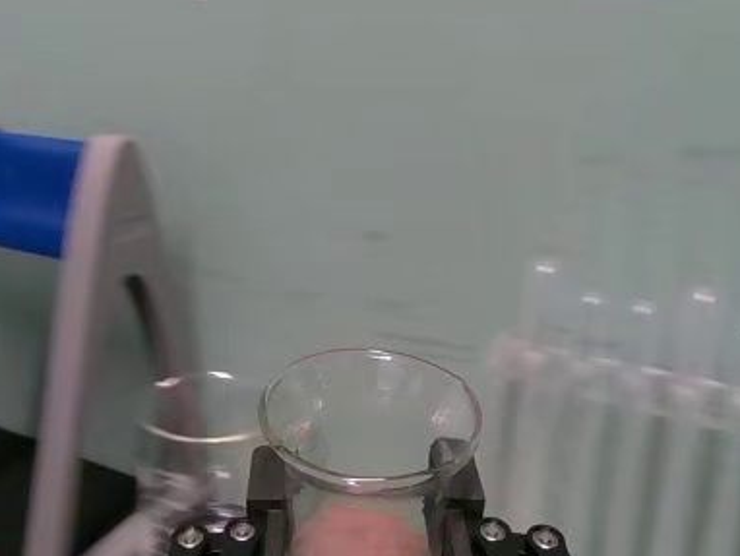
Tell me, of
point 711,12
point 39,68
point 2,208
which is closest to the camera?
point 711,12

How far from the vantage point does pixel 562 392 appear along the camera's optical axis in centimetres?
42.3

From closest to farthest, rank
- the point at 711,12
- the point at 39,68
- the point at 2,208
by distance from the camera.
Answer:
the point at 711,12 < the point at 2,208 < the point at 39,68

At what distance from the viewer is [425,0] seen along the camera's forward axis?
408 mm

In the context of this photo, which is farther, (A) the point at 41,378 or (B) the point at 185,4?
(A) the point at 41,378

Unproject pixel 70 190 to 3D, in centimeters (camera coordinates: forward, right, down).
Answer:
(41.9, -16.9, -4.9)

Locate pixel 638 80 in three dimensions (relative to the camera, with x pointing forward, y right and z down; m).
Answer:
(0.374, 0.131, -0.097)

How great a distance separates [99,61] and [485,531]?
463mm

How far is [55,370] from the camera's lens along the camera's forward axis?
412mm

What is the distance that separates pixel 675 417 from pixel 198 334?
30.4 centimetres

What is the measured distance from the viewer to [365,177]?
448mm

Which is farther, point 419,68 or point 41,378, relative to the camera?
point 41,378

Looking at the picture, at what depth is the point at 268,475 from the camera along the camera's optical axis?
15.0 centimetres

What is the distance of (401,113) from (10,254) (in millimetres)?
357

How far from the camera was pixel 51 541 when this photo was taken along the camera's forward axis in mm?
415

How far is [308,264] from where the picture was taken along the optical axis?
0.48m

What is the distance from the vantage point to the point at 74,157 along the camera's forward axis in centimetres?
41.8

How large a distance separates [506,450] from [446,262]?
112 mm

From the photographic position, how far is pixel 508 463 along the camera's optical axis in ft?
1.46

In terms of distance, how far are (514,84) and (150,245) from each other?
8.88 inches

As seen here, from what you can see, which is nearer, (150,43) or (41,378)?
(150,43)

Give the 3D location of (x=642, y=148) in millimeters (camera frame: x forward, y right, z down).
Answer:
(382, 134, -65)

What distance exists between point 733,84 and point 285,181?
0.822 ft
